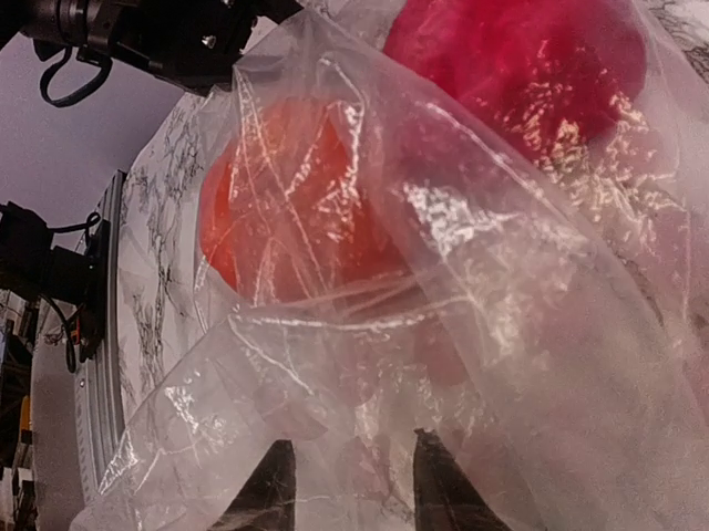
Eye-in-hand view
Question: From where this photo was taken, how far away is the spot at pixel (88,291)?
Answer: ~37.2 centimeters.

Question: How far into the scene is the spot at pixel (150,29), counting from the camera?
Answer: ~12.7 centimeters.

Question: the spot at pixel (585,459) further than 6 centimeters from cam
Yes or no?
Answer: Yes.

